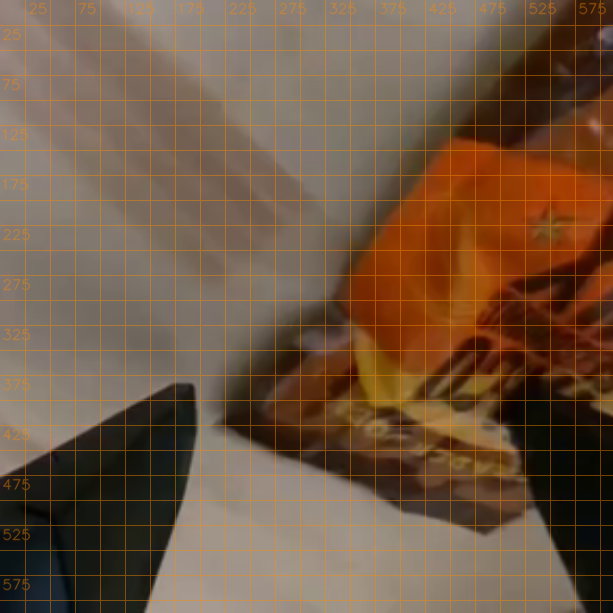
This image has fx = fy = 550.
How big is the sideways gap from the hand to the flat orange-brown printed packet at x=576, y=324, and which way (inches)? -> Right 1.4 inches.
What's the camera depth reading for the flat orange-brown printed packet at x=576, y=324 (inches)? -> Around 3.6 inches.
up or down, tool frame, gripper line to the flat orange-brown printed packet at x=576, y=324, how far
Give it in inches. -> Up 0.8 inches.
